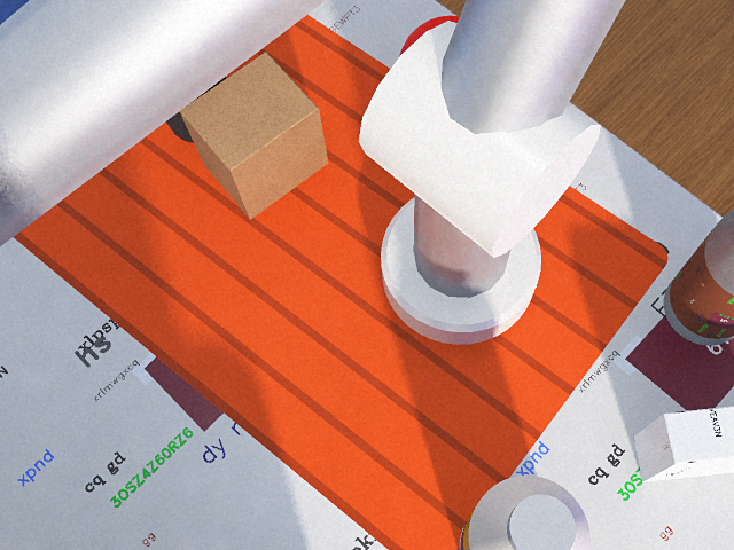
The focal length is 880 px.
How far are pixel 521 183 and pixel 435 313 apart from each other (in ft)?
0.604

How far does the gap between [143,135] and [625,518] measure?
38.2 cm

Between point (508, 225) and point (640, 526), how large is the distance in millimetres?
246

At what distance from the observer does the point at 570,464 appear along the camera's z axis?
55.4cm

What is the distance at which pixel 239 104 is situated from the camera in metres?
0.570

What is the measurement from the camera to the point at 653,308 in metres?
0.588

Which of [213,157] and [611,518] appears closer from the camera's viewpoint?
[611,518]

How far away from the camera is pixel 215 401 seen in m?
0.578

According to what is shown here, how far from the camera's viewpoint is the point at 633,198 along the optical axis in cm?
61.7

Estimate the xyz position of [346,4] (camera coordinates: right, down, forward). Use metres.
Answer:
(-0.016, -0.212, 0.688)

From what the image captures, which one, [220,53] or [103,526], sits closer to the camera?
[220,53]

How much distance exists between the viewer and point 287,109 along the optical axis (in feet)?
1.862

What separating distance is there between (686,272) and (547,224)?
0.349 feet

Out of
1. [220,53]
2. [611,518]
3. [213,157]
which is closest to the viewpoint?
[220,53]

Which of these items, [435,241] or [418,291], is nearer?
[435,241]

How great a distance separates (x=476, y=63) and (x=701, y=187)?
130.0cm

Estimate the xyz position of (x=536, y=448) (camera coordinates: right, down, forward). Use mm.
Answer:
(107, 110, 558)

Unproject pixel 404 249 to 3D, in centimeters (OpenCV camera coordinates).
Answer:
(2.4, -1.7, 57.3)

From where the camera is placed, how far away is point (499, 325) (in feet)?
1.838

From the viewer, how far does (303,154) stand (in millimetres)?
601

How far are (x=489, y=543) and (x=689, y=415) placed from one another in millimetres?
144

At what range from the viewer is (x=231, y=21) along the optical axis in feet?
0.945

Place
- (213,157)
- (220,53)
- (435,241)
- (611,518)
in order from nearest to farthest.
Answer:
(220,53) < (435,241) < (611,518) < (213,157)
